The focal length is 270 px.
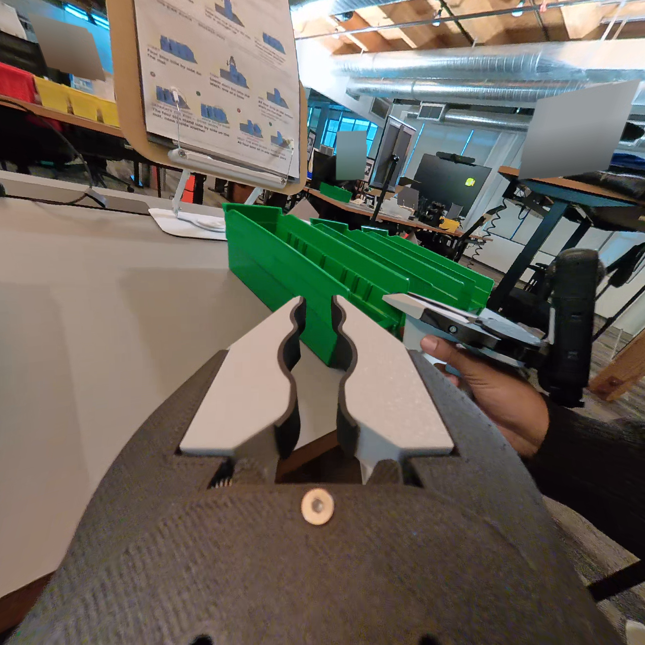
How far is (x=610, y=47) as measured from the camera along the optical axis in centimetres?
313.9

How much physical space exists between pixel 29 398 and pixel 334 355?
0.799ft

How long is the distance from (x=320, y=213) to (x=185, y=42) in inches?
101.15

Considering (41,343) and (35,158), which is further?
(35,158)

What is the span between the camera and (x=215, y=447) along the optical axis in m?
0.064

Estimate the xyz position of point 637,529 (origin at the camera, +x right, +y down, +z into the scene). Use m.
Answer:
(0.235, 0.155, 0.202)

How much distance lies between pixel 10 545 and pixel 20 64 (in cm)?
275.6

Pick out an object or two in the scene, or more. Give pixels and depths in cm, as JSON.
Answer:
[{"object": "counter", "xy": [104, 314], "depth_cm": 27.4}, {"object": "green bin", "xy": [297, 275], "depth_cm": 30.8}]

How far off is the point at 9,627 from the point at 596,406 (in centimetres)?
309.3

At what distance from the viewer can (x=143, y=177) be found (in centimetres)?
363.6

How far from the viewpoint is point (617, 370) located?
215.1 centimetres

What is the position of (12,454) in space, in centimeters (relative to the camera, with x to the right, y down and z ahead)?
(-17.7, 7.5, 15.4)

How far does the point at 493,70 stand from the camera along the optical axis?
4.090m

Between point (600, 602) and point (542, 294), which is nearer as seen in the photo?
point (600, 602)

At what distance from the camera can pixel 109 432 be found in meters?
0.180

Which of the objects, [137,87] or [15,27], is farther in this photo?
[15,27]

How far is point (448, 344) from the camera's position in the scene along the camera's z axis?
27.0cm

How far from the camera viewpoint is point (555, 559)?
4.7 cm
